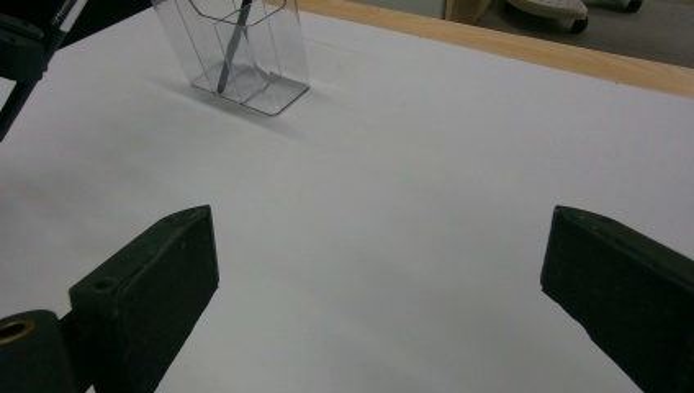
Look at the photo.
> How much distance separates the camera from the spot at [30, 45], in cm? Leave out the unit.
18.2
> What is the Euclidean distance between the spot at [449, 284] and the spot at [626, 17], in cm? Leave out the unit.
200.8
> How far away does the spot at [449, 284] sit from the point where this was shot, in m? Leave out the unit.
0.212
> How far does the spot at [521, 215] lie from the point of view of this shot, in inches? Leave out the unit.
9.4
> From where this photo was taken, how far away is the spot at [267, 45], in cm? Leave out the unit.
29.0
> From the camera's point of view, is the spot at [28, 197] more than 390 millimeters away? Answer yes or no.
No
